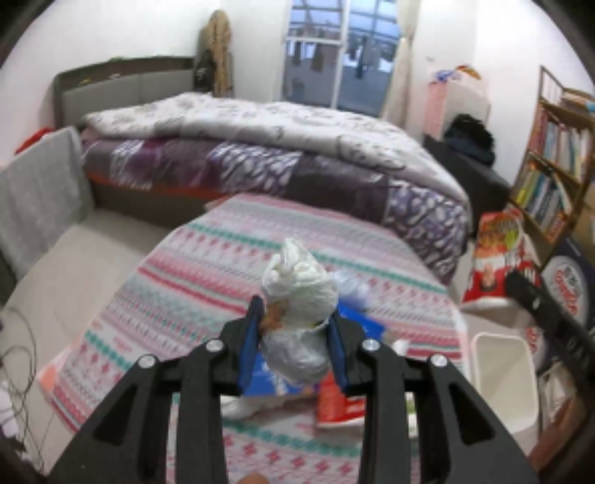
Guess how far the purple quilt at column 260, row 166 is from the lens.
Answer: The distance between the lens and the purple quilt at column 260, row 166 is 60.0 cm.
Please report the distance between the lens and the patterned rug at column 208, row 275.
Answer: The patterned rug at column 208, row 275 lies at roughly 37.4 cm from the camera.
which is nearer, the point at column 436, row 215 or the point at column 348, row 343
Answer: For the point at column 436, row 215 versus the point at column 348, row 343, closer to the camera is the point at column 348, row 343.
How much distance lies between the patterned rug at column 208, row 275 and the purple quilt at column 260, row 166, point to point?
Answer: The purple quilt at column 260, row 166 lies at a distance from the patterned rug at column 208, row 275 of about 35.6 cm.
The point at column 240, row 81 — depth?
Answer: The photo places the point at column 240, row 81 at a depth of 216.7 cm.
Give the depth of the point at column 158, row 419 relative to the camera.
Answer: The distance from the camera to the point at column 158, row 419 comes out to 4.8 cm.
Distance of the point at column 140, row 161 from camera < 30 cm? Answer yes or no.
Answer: no
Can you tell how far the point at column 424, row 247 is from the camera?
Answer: The z-distance from the camera to the point at column 424, row 247 is 55.0 cm.
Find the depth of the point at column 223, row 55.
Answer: In camera coordinates, the point at column 223, row 55 has a depth of 180.9 cm.
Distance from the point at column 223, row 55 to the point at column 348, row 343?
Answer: Taking depth into account, the point at column 348, row 343 and the point at column 223, row 55 are 288.6 cm apart.
